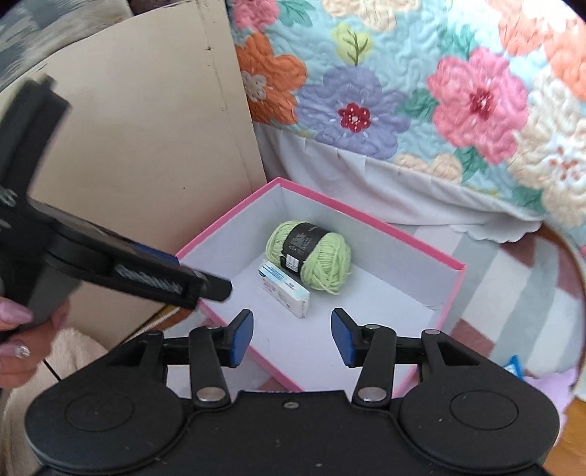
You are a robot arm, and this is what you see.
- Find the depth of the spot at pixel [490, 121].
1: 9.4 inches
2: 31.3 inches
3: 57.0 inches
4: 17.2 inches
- 1
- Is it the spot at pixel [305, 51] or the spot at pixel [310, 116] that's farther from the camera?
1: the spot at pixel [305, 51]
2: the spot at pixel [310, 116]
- 2
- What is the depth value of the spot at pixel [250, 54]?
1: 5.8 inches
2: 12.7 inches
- 2
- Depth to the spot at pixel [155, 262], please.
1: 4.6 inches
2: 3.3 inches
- 1
